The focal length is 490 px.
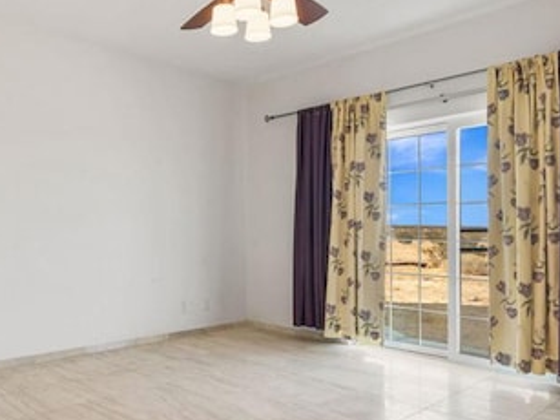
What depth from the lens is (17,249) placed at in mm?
3618

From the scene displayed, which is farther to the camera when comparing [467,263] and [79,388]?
[467,263]

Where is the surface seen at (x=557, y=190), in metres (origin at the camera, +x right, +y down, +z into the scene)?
(1.79, -0.11, 3.76)

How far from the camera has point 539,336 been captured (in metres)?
3.74

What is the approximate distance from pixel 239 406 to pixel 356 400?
77 cm

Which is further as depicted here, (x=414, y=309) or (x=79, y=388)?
(x=414, y=309)

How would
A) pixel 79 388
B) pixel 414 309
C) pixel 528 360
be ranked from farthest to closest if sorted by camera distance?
pixel 414 309 → pixel 528 360 → pixel 79 388

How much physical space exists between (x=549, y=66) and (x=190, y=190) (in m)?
3.12

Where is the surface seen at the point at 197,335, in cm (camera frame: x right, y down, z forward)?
(-88, 131, 496)

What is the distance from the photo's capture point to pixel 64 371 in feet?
11.5

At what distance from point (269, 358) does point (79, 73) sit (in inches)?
117

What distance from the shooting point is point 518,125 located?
394cm

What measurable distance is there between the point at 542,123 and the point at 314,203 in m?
1.89

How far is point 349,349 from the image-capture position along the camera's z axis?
4.61 metres

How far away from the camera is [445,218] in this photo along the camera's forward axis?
4396mm

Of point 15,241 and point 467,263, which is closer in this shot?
point 15,241

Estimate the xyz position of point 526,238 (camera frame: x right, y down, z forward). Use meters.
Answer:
(1.65, 0.21, 3.84)

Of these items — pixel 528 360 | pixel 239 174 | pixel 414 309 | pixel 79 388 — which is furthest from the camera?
pixel 239 174

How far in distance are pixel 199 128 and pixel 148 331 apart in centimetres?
221

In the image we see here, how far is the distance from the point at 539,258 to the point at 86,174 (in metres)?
3.54

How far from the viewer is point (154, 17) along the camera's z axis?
12.4ft

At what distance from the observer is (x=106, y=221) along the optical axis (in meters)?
4.29

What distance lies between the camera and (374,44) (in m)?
4.67
